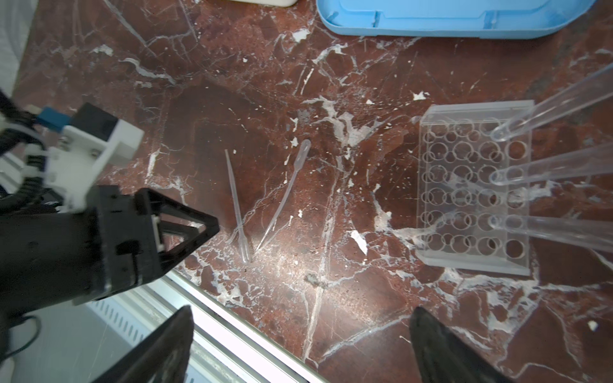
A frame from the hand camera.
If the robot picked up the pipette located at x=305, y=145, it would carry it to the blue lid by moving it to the right in the frame.
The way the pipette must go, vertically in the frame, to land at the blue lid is up.
